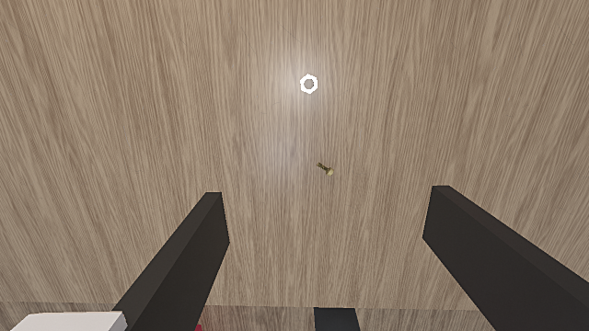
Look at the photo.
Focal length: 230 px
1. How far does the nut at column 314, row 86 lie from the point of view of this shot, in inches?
The camera is 10.7in from the nut at column 314, row 86.
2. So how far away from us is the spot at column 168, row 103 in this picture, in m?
Close to 0.291m.
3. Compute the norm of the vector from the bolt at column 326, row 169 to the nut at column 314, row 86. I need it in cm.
Around 10.8cm, point to point.
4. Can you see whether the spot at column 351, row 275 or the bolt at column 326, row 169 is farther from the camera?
the spot at column 351, row 275
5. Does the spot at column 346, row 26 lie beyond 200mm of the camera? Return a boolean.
true
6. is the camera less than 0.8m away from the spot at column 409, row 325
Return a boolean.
false
